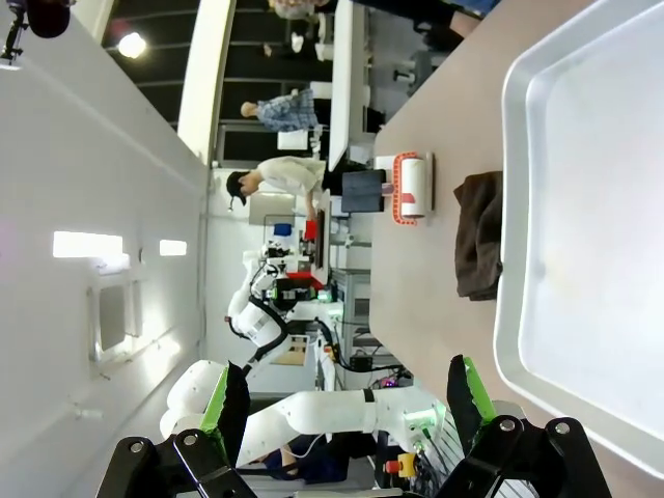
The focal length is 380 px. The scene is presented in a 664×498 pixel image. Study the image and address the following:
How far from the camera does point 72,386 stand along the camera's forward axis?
200.7cm

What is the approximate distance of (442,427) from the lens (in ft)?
2.761

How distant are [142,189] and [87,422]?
2.126m

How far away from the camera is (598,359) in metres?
0.259

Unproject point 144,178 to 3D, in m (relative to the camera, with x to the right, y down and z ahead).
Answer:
(-1.780, -0.732, 3.248)

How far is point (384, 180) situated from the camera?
71.3 centimetres

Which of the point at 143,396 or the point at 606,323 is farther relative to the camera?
the point at 143,396

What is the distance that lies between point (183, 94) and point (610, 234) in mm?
5248

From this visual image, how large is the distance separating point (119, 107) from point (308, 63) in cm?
309.3

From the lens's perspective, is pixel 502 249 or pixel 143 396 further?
pixel 143 396

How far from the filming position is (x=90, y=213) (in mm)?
2357

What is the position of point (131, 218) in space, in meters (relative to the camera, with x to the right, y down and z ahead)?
(-1.773, -0.333, 3.013)

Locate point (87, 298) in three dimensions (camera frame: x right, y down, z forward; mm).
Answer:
(-1757, 302, 2320)

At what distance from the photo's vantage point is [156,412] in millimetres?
3356

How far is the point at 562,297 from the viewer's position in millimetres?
317

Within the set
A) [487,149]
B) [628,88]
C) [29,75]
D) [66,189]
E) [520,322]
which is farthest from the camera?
[66,189]

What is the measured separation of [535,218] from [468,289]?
122 mm

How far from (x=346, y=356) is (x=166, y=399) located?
248.2cm

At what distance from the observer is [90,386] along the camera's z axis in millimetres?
2241

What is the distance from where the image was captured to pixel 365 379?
2.473m

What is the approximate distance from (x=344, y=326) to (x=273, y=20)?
4.657m

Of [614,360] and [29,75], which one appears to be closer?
[614,360]

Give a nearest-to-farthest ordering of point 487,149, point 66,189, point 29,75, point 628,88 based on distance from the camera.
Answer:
point 628,88, point 487,149, point 29,75, point 66,189
